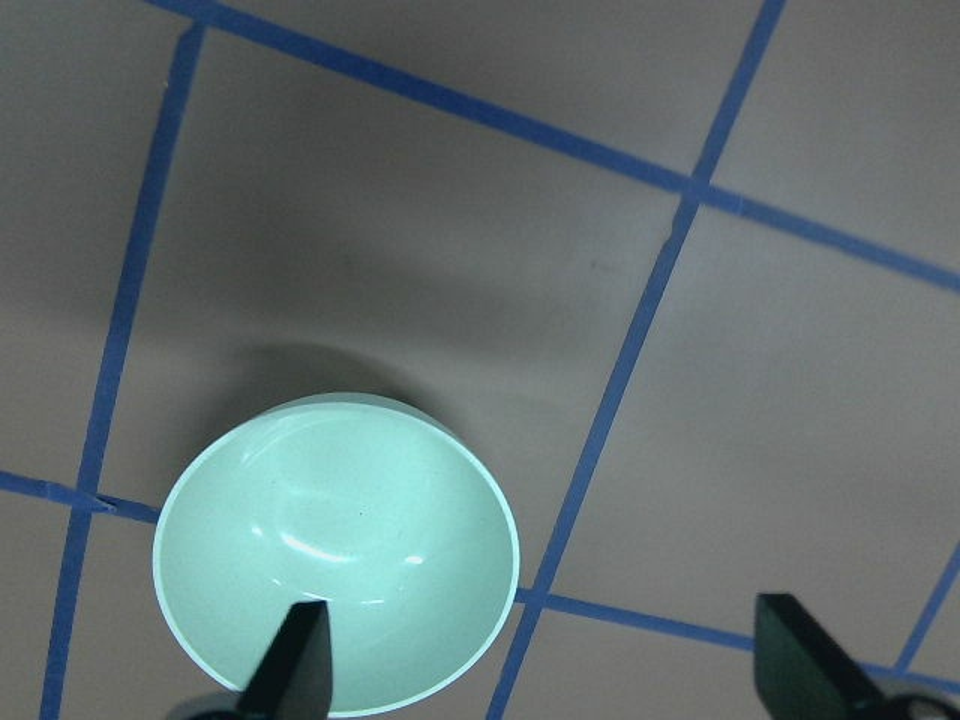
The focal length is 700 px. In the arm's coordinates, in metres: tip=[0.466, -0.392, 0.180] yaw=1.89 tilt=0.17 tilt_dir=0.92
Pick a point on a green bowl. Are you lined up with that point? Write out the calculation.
Green bowl: pixel (345, 501)
Spot straight below the gripper: (475, 387)
Gap right in the picture ≈ -0.065 m
Gap up in the picture ≈ -0.052 m
Picture right, in the arm's axes = (cos(yaw), sin(yaw)) = (cos(1.89), sin(1.89)) = (-0.314, 0.949)
Picture up, in the arm's axes = (-sin(yaw), cos(yaw)) = (-0.949, -0.314)
Move = gap right * picture right + gap up * picture up = -0.065 * (-0.314, 0.949) + (-0.052) * (-0.949, -0.314) = (0.070, -0.045) m
Target = tip + move = (0.466, -0.392) + (0.070, -0.045) = (0.536, -0.437) m
Length of the move = sqrt(0.070^2 + (-0.045)^2) = 0.083 m
Lined up (within 0.02 m)? 0.083 >= 0.02, so no
